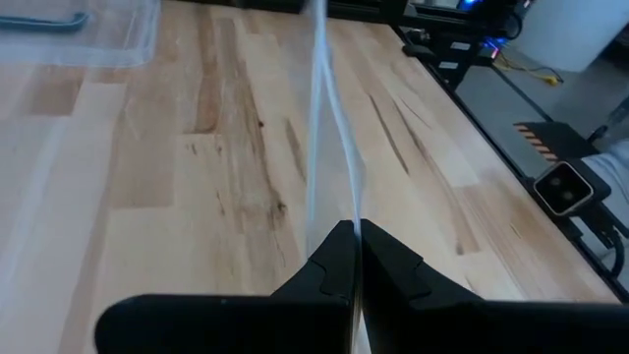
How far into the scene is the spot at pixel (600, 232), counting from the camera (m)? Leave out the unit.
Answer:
0.297
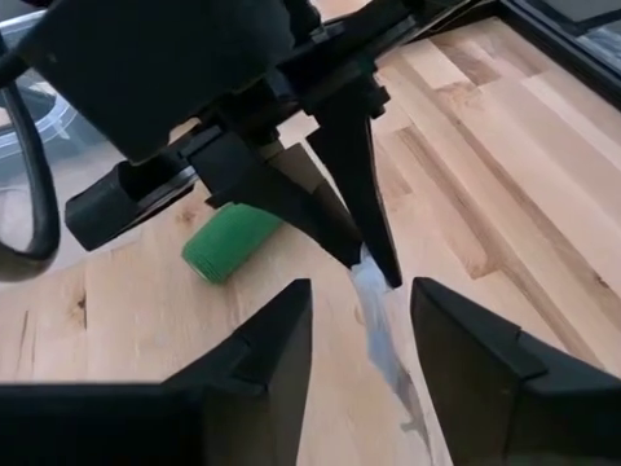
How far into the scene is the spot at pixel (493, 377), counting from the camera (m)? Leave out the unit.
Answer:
0.064
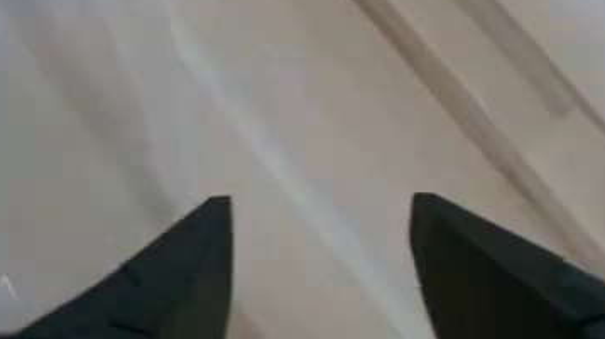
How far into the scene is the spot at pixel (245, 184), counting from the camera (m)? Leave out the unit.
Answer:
0.198
